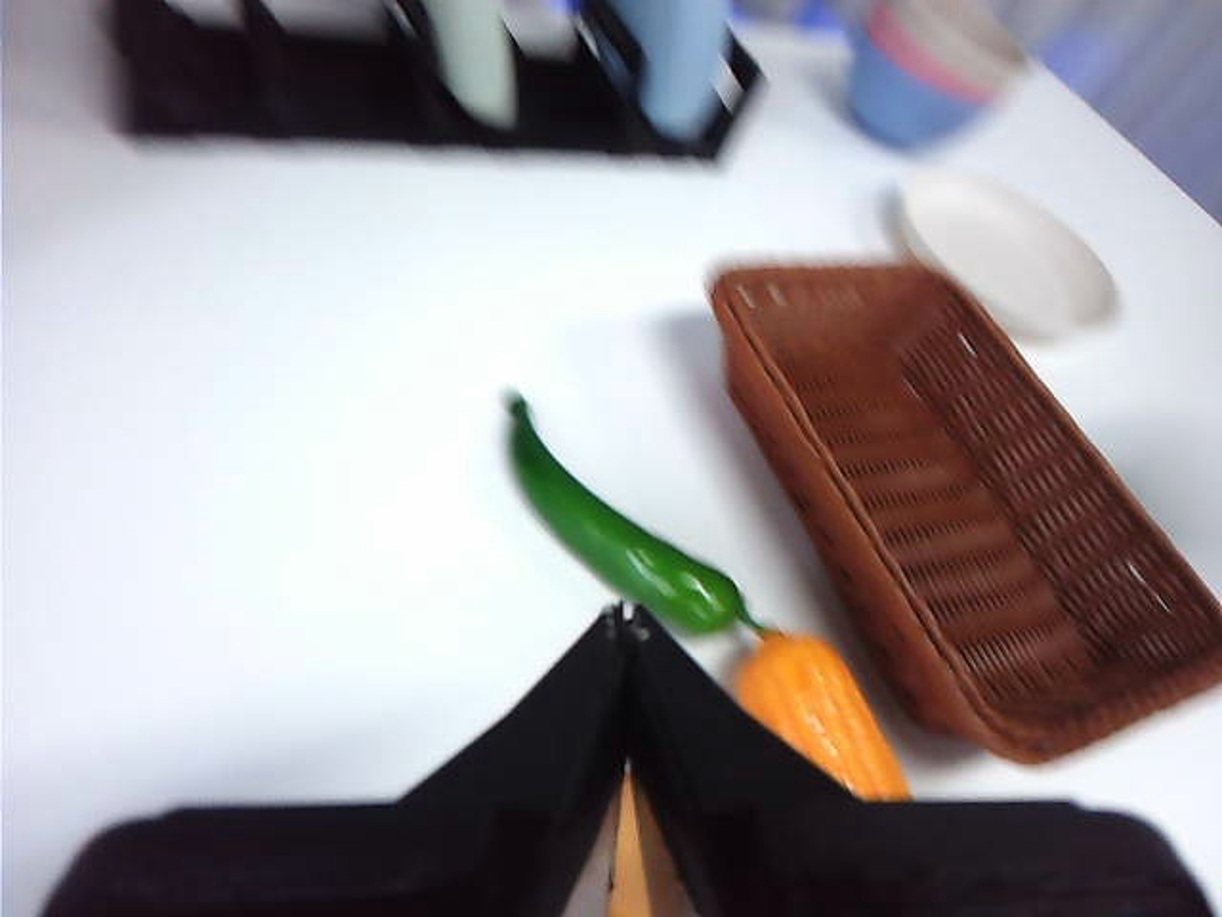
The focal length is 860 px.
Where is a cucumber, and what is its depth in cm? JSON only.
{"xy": [613, 524], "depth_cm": 39.0}
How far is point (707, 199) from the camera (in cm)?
63.5
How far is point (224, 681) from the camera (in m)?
0.32
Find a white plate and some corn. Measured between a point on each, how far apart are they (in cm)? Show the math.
White plate: pixel (1011, 247), depth: about 73.3 cm
Corn: pixel (821, 705), depth: about 33.3 cm
Gap across the image: about 37.0 cm
Depth gap = 73.3 - 33.3 = 40.0 cm
Straight-line distance = sqrt(gap across the image^2 + depth gap^2) = sqrt(37.0^2 + 40.0^2) = 54.5 cm
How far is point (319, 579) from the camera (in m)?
0.35
